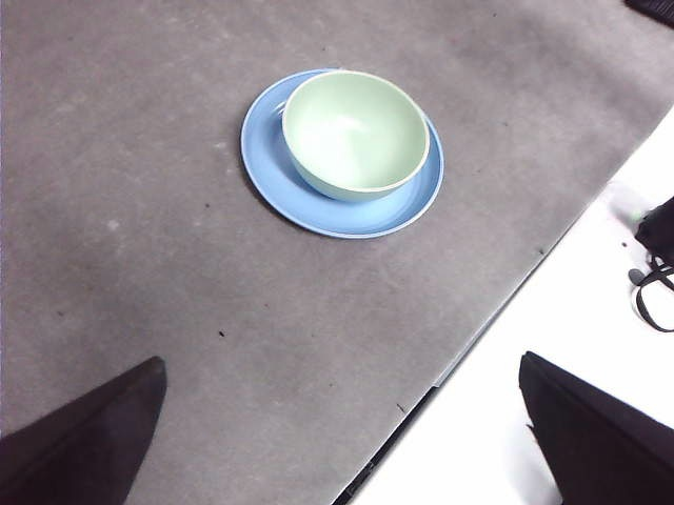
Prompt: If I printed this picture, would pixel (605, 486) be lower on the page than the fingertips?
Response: yes

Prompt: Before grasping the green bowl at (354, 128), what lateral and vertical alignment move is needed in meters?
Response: right by 0.008; up by 0.019

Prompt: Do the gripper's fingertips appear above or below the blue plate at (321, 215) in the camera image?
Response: below

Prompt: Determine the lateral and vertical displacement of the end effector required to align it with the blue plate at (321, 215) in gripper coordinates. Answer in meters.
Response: left by 0.023; down by 0.051

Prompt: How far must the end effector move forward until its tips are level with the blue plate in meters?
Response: 0.323

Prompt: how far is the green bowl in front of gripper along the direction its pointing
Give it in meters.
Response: 0.395

